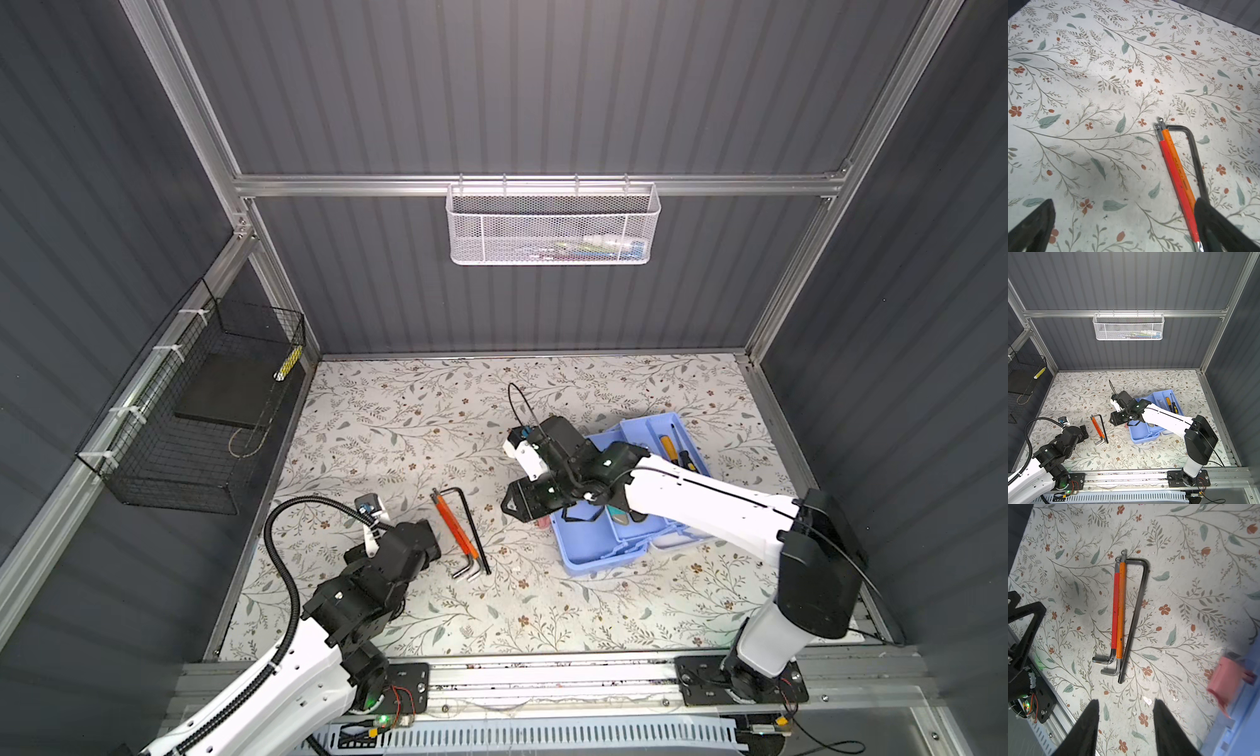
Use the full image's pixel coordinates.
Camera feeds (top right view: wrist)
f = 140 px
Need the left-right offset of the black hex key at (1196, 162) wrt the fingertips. 117 millimeters to the right to line up with the black hex key at (1196, 162).
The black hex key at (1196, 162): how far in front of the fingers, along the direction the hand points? 114 millimeters more.
